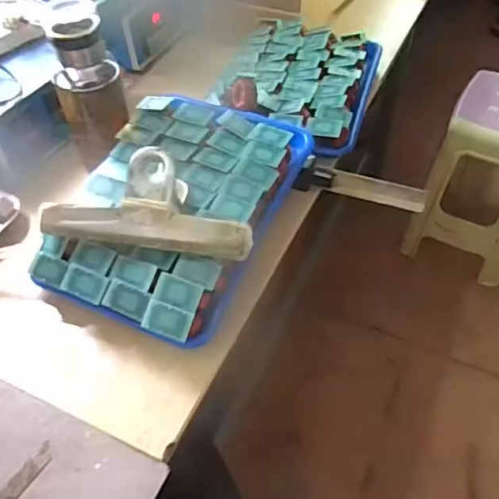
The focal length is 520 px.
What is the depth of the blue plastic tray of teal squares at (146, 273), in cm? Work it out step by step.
Endpoints: (234, 109), (120, 321)
Physical span ≈ 28.9 cm
Span in pixels = √((234 − 120)² + (321 − 109)²) = 241 px
Distance = focal length × physical span / span in pixels = 520 × 28.9 / 241 = 62.4 cm
